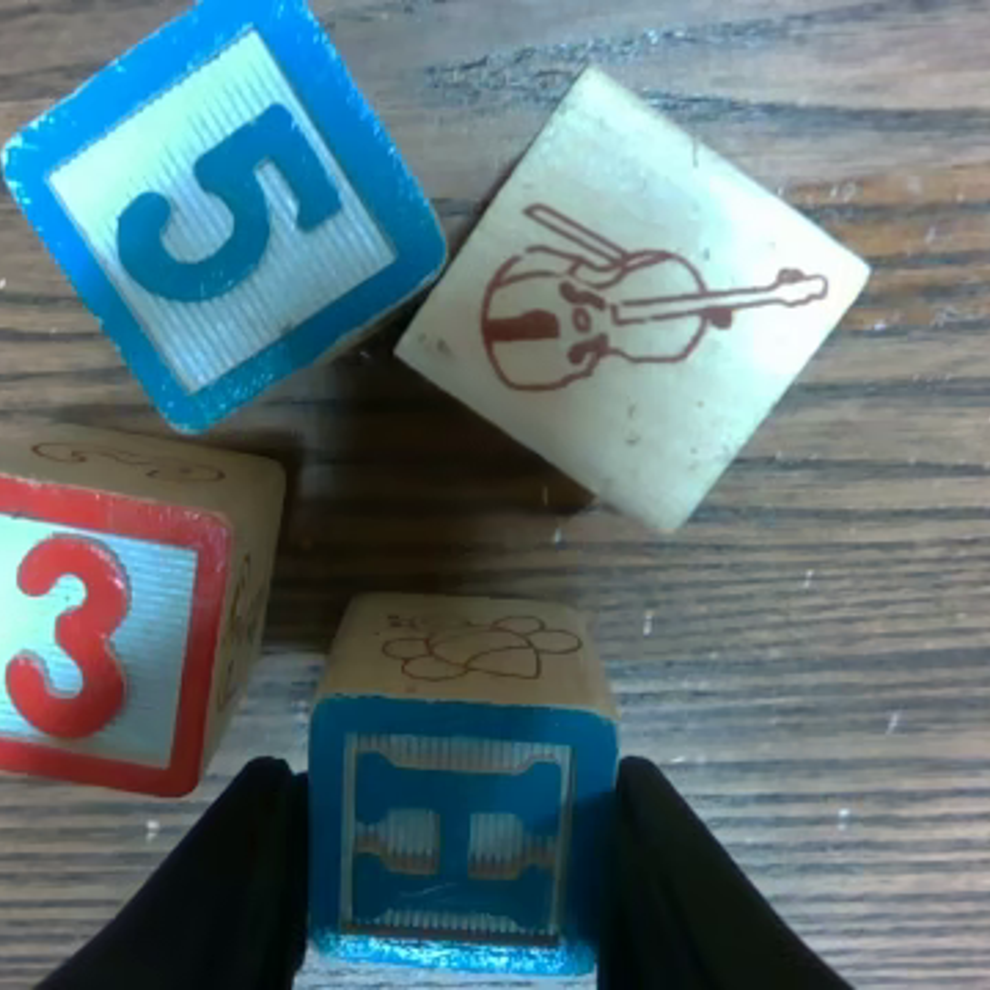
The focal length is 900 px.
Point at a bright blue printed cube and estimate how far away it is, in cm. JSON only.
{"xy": [213, 188], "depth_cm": 7.6}
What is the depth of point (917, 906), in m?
0.12
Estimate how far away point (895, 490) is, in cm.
11.0
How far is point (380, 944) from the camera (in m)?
0.09
